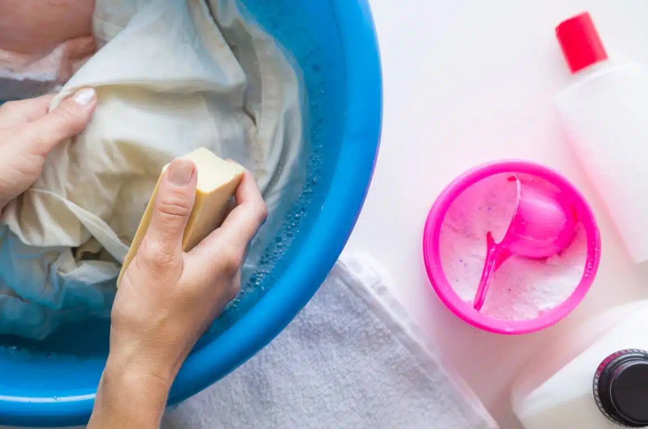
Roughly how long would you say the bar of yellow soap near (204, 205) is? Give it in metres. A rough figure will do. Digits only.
0.10

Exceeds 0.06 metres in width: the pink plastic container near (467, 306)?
yes

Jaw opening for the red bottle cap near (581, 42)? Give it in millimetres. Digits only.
26

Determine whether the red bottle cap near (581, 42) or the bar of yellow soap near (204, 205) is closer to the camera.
bar of yellow soap

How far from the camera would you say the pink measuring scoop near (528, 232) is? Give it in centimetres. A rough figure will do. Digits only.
61

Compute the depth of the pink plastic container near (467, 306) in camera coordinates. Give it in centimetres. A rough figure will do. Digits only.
59

